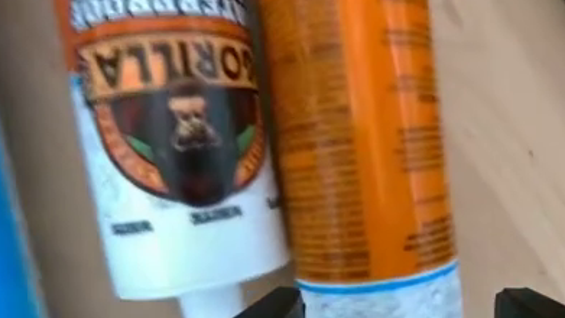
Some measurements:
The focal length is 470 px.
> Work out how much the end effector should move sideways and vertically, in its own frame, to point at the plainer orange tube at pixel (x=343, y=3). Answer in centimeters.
It's 1.3 cm to the left and 6.4 cm up.
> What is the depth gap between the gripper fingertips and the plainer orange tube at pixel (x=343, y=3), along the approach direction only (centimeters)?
2.2 cm ahead.
